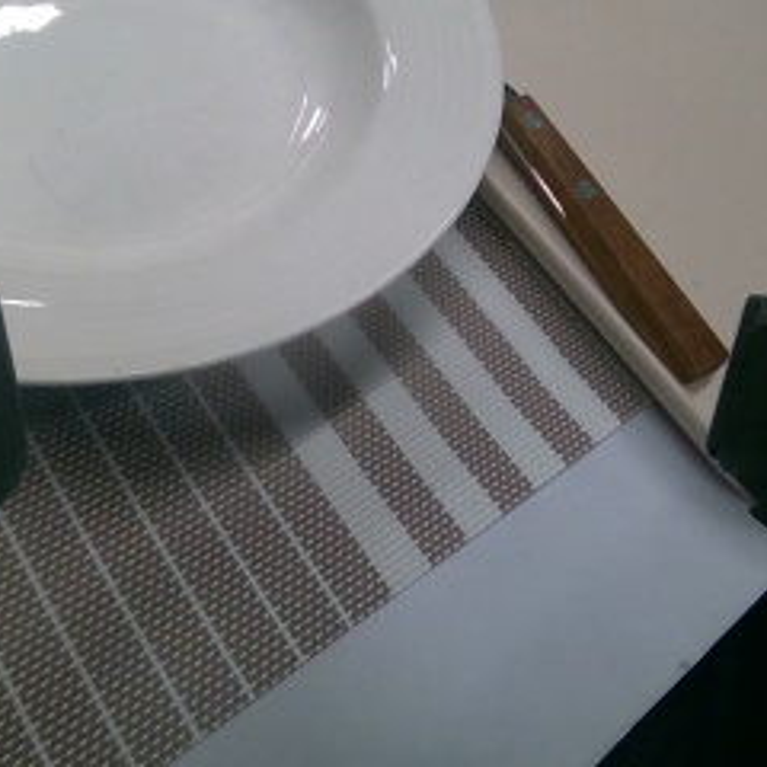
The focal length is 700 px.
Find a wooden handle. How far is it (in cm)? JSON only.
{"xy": [650, 298], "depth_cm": 18.9}
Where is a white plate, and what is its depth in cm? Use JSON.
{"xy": [174, 167], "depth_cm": 18.9}
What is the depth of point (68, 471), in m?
0.15
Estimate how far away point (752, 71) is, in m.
0.25
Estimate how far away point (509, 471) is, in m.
0.17
